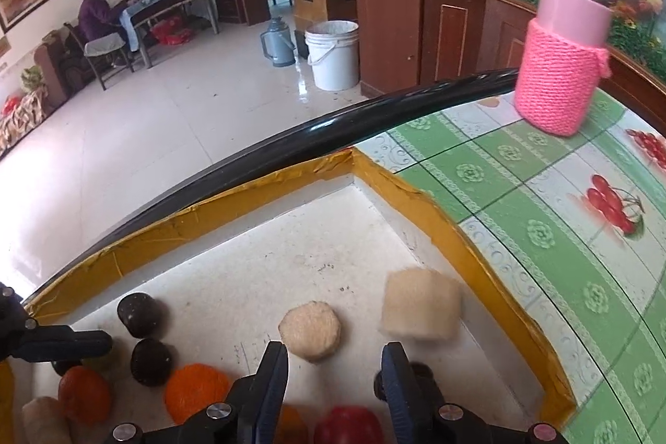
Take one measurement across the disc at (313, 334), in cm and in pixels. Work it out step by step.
Real size ≈ 2.8 cm
Edges: (299, 305), (325, 358)
Size in the image = sqrt((325 - 299)^2 + (358 - 305)^2) = 59 px
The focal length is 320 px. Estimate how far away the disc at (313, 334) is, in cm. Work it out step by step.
Depth = focal length * real size / size in the image = 320 * 2.8 / 59 = 15.2 cm
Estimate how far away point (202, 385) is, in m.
0.124
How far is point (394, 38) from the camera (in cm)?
111.0
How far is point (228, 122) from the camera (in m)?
1.577
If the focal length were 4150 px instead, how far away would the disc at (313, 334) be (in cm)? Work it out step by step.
Depth = focal length * real size / size in the image = 4150 * 2.8 / 59 = 196.9 cm
